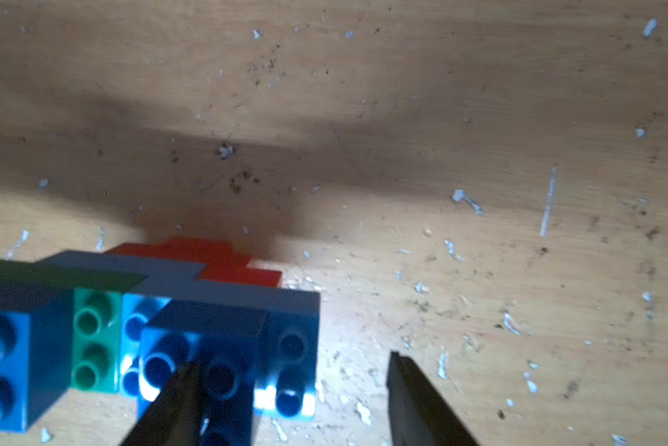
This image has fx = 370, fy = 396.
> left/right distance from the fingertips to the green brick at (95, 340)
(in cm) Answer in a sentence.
The off-center distance of the green brick at (95, 340) from the gripper centerline is 5.8 centimeters left.
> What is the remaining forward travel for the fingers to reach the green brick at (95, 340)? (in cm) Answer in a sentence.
The axial distance from the jaws to the green brick at (95, 340) is 1.6 centimeters.
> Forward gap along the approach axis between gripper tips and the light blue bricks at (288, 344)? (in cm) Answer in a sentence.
The forward offset of the light blue bricks at (288, 344) from the gripper's fingertips along the gripper's axis is 1.1 centimeters.
